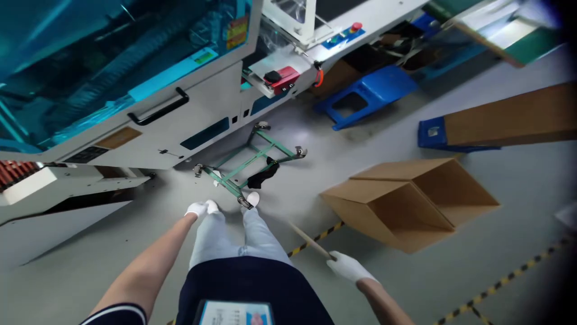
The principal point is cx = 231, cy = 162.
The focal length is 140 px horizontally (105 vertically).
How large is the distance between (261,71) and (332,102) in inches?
41.53

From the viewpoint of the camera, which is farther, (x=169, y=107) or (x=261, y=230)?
(x=261, y=230)

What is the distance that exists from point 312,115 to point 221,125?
100.4cm

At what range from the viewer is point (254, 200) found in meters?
1.252

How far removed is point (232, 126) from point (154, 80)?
0.676 m

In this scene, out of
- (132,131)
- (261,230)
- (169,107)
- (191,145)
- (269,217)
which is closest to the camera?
(169,107)

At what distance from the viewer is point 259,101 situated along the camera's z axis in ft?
3.061

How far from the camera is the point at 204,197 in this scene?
136.2 cm

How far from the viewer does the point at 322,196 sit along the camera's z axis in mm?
1305

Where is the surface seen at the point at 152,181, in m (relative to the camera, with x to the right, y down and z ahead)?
(-0.765, 0.249, 1.382)

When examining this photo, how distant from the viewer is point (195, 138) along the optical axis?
3.089ft

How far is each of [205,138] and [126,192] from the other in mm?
1074

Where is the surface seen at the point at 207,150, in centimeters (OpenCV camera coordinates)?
(-21.4, -14.6, 130.9)

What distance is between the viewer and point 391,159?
1.555 m

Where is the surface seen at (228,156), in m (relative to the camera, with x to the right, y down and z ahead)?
(-0.029, -0.072, 1.354)

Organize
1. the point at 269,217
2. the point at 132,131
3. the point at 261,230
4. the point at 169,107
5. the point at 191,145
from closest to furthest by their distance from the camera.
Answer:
the point at 169,107, the point at 132,131, the point at 261,230, the point at 191,145, the point at 269,217

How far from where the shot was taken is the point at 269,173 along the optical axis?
1.311 meters

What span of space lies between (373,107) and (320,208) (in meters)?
1.176

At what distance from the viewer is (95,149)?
1.645 ft

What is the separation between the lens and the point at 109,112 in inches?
19.70

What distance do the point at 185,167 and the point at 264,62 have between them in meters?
1.133
